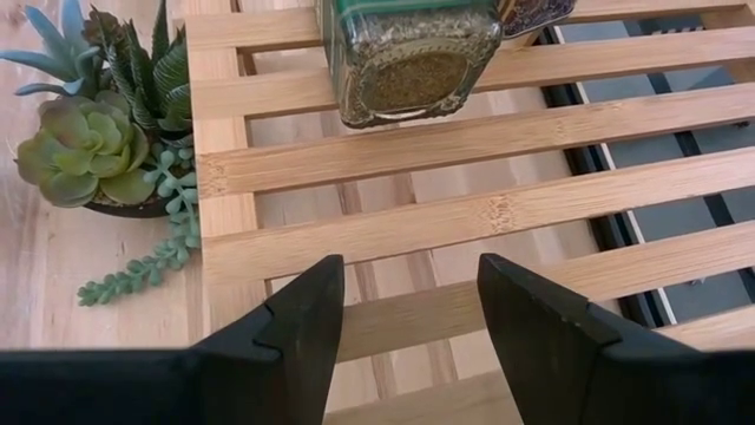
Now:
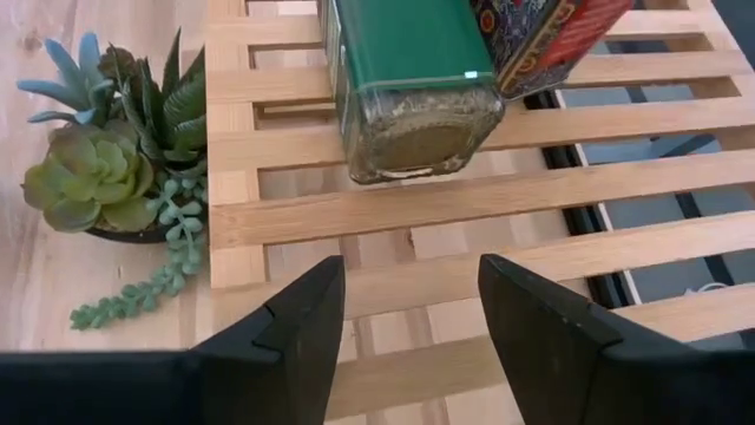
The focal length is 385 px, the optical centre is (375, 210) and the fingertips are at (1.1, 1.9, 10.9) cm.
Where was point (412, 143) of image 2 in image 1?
[404, 75]
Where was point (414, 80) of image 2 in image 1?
[403, 2]
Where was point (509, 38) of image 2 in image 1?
out of view
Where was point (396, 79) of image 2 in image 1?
[383, 2]
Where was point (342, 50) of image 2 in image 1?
out of view
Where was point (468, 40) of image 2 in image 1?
out of view
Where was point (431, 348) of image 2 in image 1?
[433, 291]
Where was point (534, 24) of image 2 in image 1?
out of view
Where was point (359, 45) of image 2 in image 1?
out of view
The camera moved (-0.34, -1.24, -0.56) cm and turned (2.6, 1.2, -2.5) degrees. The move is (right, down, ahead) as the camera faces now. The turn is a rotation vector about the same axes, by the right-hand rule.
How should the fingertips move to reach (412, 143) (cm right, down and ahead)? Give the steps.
In image 1: (404, 75)
Lens distortion: small
Without the rotation = (404, 75) rotated by (-2.6, -1.2, 2.5) degrees = (401, 96)
Shift in y = 96 - 143 = -47 px
Pixels from centre = 96 - 210 = -114 px
Depth = (focal length * move down - pixels from centre * move ahead) / shift = (385 * (-1.24) - (-114) * (-0.56)) / (-47) = (-477.4 - 63.84) / (-47) = -541.24 / (-47) = 11.5 cm
Right of the camera = (x - centre x) * depth / focal length = (412 - 375) * 11.5 / 385 = 1.1 cm
Down from the camera = (y - centre y) * depth / focal length = (143 - 210) * 11.5 / 385 = -2.0 cm
From the fingertips = (right, down, depth) - fingertips = (1.1, -2.0, 11.5) - (1.1, 1.9, 10.9) = (0.0, -3.9, 0.6) cm
If I closed now, would that point be between the fingertips? no
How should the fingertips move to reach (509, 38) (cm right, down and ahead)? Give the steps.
In image 1: out of view, so can't triangulate
Depth ~ 11.6 cm
Right of the camera = (x - centre x) * depth / focal length = (509 - 375) * 11.6 / 385 = 4.0 cm
Down from the camera = (y - centre y) * depth / focal length = (38 - 210) * 11.6 / 385 = -5.2 cm
From the fingertips = (right, down, depth) - fingertips = (4.0, -5.2, 11.6) - (1.1, 1.9, 10.9) = (2.9, -7.1, 0.7) cm
If I closed now, would that point be between the fingertips? no
